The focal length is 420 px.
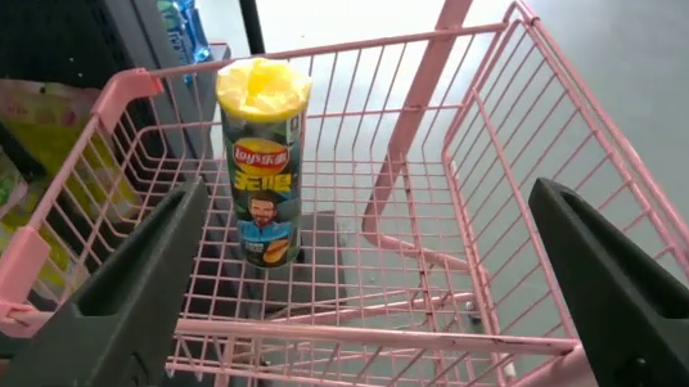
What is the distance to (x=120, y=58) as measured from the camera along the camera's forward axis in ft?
1.66

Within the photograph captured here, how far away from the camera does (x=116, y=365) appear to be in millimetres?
71

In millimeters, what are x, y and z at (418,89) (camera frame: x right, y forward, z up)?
(93, 533, 131)

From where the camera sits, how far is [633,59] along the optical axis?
203.0 centimetres

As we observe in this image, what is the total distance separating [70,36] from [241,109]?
334 mm

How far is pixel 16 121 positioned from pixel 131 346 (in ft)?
1.89

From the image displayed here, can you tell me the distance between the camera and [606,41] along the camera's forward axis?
6.995ft

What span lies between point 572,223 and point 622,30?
2651 millimetres

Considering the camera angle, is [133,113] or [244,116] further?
[133,113]

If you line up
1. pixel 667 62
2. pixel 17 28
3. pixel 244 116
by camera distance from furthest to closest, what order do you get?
pixel 667 62
pixel 17 28
pixel 244 116

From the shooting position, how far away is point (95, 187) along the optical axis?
1.760 feet

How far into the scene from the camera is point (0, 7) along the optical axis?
45.5 centimetres

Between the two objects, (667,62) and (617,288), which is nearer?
(617,288)

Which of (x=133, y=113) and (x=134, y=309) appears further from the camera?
(x=133, y=113)

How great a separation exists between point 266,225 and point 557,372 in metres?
0.26

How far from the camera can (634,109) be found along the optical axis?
1786 millimetres

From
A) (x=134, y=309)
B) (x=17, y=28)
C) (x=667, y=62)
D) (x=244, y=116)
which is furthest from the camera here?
(x=667, y=62)

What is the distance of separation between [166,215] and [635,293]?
10.5 centimetres

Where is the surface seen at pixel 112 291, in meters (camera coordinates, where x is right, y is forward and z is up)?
(-0.048, 0.085, -0.020)

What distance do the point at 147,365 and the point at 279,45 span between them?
2.15 metres

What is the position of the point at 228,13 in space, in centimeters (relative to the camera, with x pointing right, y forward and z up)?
(-58.0, 209.6, 89.8)

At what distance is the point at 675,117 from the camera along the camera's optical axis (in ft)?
5.75

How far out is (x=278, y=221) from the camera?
0.39 metres
